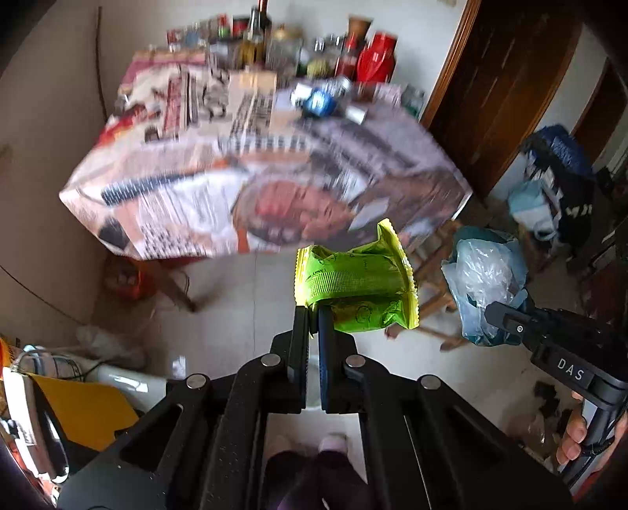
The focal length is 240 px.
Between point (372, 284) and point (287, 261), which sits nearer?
point (372, 284)

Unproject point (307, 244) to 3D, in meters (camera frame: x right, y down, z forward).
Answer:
(-0.013, -0.016, 0.464)

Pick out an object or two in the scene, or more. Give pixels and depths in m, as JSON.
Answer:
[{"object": "crushed blue can", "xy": [320, 102], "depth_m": 0.381}, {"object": "table", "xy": [219, 173], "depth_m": 0.308}, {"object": "crumpled green snack wrapper", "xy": [355, 286], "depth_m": 0.124}, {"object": "pale tiled floor", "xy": [243, 290], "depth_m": 0.975}]

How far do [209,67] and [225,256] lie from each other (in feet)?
2.591

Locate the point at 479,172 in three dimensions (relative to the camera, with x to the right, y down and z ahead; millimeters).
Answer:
(1278, -623, 1462)

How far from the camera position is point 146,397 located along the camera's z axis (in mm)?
381

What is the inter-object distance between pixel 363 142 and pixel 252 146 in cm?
19.5

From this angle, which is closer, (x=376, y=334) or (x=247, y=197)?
(x=247, y=197)

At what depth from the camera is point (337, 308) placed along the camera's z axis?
12.4 cm

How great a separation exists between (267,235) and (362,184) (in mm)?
192

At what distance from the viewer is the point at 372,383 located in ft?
0.219

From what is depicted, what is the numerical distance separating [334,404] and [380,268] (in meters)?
0.081

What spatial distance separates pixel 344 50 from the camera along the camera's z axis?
0.517 meters

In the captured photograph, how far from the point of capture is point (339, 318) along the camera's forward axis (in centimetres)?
12.5

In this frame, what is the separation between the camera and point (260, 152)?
343 mm

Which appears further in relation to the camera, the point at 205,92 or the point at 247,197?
the point at 205,92

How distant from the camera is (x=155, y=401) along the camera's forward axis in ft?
1.255

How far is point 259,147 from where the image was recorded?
34.8 centimetres
